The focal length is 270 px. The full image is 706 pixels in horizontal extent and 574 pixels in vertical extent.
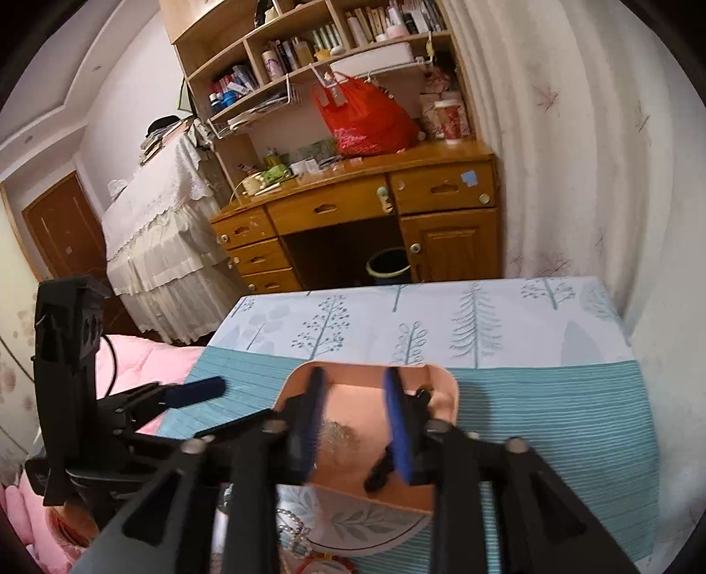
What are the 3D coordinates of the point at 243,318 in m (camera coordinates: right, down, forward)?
(-0.206, 0.025, 0.481)

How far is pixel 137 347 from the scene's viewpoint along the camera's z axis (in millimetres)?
821

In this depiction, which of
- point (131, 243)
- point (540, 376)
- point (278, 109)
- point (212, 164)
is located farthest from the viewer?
point (131, 243)

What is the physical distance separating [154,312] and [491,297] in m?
2.041

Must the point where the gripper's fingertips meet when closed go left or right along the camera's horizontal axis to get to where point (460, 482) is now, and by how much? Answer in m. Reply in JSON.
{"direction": "right", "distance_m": 0.025}

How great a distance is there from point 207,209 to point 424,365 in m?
1.343

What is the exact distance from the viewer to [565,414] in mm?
184

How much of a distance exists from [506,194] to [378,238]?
30.18 inches

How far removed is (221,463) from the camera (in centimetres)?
6.3

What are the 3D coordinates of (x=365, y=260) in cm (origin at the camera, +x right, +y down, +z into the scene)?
(6.8, -23.7, 145.4)

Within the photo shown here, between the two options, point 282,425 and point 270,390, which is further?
point 270,390

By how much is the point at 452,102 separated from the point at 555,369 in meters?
0.915

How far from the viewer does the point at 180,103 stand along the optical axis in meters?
0.812

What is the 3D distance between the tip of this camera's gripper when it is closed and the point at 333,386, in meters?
0.186

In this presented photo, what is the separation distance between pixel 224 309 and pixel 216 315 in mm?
89

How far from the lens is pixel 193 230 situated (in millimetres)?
1116

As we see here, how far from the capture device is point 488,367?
260 mm

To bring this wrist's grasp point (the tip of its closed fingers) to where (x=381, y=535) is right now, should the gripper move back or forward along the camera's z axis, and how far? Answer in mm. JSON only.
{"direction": "forward", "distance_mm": 37}

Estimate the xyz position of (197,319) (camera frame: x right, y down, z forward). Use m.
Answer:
(-0.950, 0.093, 1.465)

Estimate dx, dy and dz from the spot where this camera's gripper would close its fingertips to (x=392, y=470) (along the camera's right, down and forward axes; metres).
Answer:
(0.034, 0.110, 0.077)

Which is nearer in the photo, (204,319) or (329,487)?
(329,487)

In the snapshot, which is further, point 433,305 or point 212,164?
point 212,164

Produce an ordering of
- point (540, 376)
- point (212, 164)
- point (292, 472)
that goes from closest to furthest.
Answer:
point (292, 472)
point (540, 376)
point (212, 164)

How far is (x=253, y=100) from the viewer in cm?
89.3

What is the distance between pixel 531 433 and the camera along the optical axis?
18.9 centimetres

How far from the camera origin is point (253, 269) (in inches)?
47.73

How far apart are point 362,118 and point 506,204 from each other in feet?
1.781
